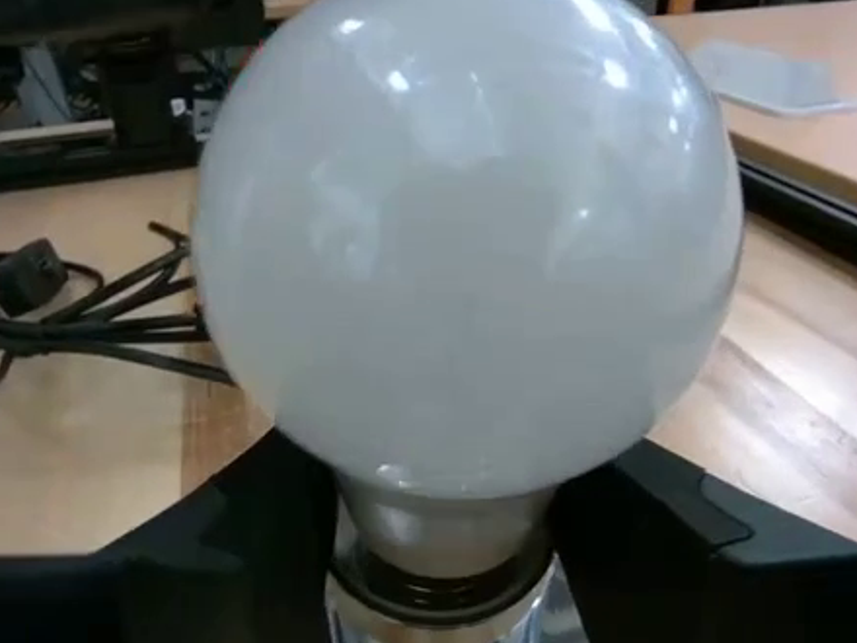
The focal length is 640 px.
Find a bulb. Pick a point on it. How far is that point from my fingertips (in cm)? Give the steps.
Where the fingertips would meet: at (452, 422), depth ≈ 10.9 cm
Bulb: at (466, 225), depth ≈ 5.4 cm
Ahead = object depth − fingertip depth = 5.4 − 10.9 = -5.5 cm
Right of the fingertips ≈ -0.4 cm
Down from the fingertips ≈ -2.6 cm
Total distance = √(ahead² + right² + down²) = √((-5.5)² + (-0.4)² + (-2.6)²) = 6.1 cm
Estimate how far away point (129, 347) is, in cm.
25.4
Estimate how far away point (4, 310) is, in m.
0.29
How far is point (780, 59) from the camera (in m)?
0.55
